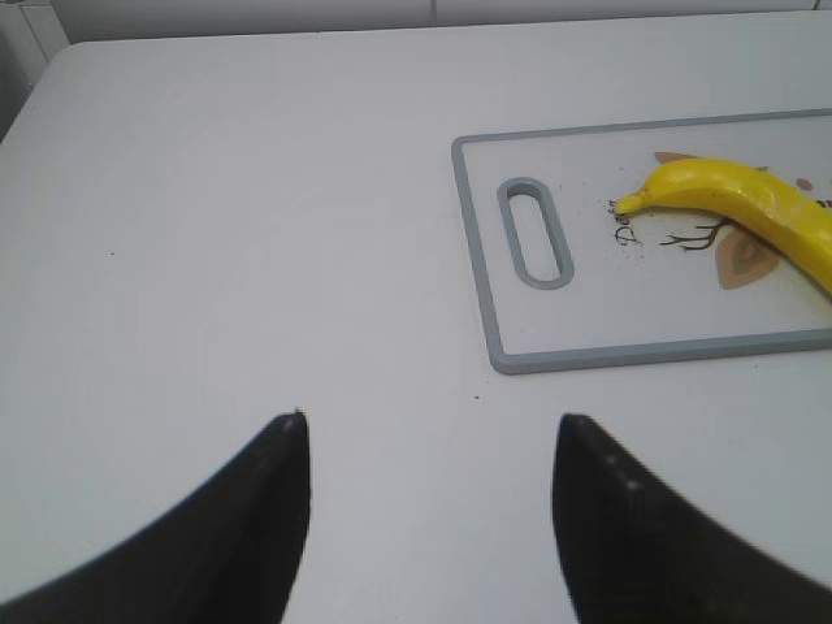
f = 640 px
Input: fingers to the banana how far
A: 395 mm
B: 270 mm
Output: A
